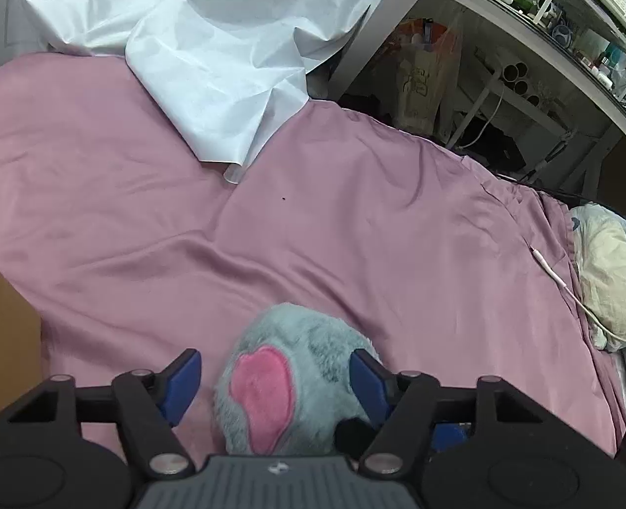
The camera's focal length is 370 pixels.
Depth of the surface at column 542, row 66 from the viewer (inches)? Looks like 27.9 inches.
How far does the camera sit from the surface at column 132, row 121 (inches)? About 12.2 inches from the camera.
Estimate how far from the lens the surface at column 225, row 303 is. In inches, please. Roughly 9.3 inches.
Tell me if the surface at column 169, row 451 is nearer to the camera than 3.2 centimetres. no
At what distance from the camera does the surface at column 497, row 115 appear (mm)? Its depth is about 886 millimetres.
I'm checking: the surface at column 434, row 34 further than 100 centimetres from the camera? no
